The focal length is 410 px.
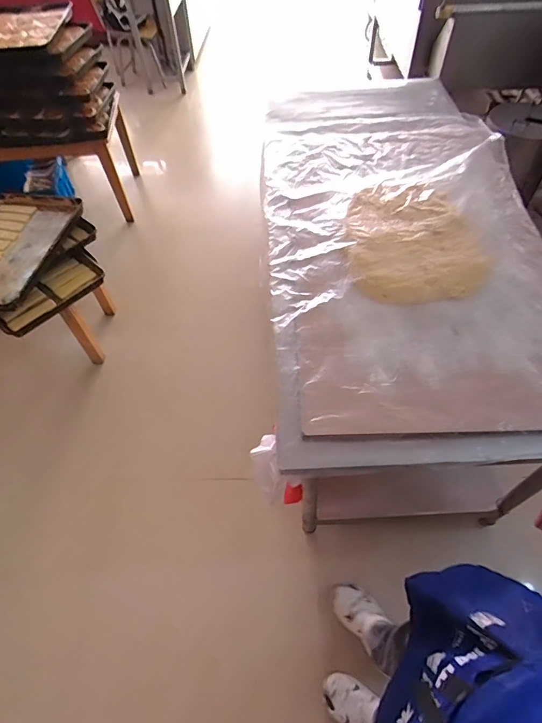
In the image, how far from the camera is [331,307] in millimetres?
1056

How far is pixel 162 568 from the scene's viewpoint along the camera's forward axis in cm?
161.3

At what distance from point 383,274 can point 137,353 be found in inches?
57.83

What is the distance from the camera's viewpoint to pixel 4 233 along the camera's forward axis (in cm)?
163.5

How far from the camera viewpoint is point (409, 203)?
1.246 metres

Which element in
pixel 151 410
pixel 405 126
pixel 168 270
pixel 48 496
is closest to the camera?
pixel 405 126

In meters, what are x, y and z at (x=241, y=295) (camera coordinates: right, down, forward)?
(-0.152, -0.339, 2.097)

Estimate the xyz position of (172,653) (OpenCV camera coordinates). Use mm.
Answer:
(-358, 1060, 1490)

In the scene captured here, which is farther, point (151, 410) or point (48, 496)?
point (151, 410)

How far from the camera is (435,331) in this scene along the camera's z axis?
3.320ft

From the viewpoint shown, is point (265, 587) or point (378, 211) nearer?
point (378, 211)

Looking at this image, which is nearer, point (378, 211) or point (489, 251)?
point (489, 251)

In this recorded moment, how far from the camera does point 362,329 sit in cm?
101.7

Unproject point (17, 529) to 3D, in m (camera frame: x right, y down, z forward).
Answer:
(-1.002, 0.662, 1.624)

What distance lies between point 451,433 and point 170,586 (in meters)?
1.276

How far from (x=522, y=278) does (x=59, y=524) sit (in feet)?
6.159

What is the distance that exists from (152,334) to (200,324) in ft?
0.858

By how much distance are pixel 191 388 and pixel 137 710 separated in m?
1.241

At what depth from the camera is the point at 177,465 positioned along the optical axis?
1.824 metres

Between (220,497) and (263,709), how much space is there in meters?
0.702

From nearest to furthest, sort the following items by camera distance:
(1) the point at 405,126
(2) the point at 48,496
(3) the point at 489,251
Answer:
(3) the point at 489,251 → (1) the point at 405,126 → (2) the point at 48,496

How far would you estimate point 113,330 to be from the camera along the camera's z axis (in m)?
2.150

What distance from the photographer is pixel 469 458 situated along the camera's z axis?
849mm
